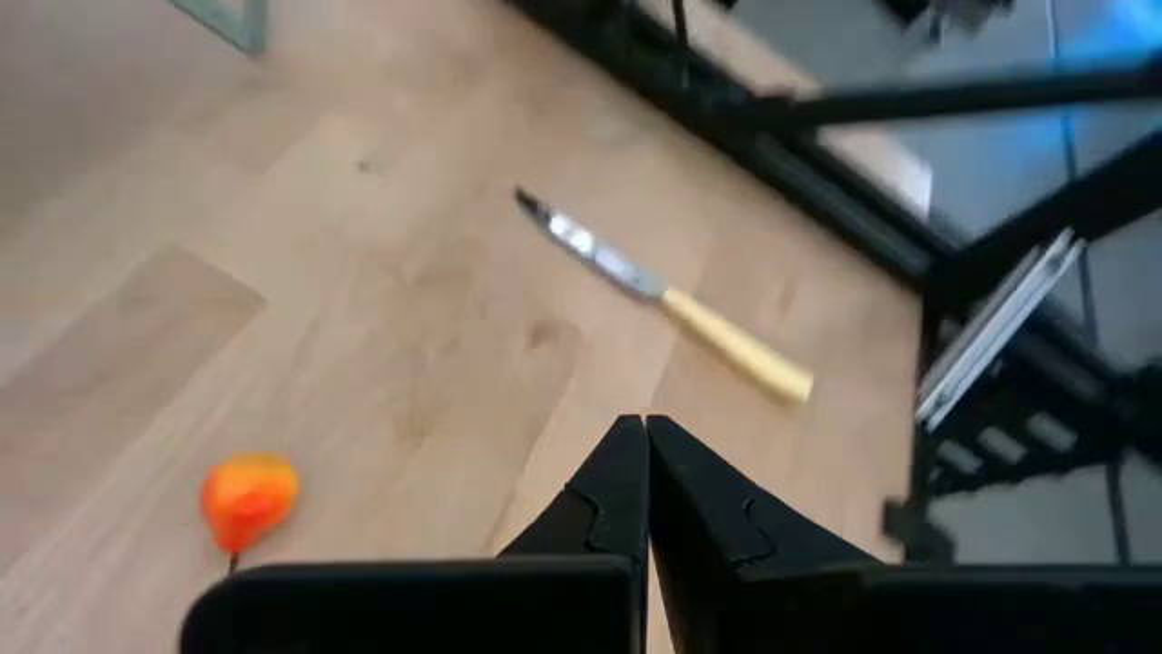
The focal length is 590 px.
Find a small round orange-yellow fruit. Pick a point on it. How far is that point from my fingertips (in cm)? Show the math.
Where the fingertips would meet: pixel (640, 435), depth: about 11.0 cm
Small round orange-yellow fruit: pixel (251, 482), depth: about 21.0 cm
Ahead = object depth - fingertip depth = 21.0 - 11.0 = 10.0 cm
Right of the fingertips: about -13.1 cm
Down from the fingertips: about 3.5 cm
Total distance = sqrt(ahead^2 + right^2 + down^2) = sqrt(10.0^2 + (-13.1)^2 + 3.5^2) = 16.8 cm
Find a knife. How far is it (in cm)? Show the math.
Pixel: (772, 371)
Edges: (521, 208), (808, 394)
Apparent size = sqrt((808 - 521)^2 + (394 - 208)^2) = 342 px
Actual size: about 20.8 cm
Depth = focal length * actual size / apparent size = 590 * 20.8 / 342 = 35.9 cm
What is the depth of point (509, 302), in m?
0.317
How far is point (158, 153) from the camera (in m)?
0.274
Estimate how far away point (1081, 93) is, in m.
0.338
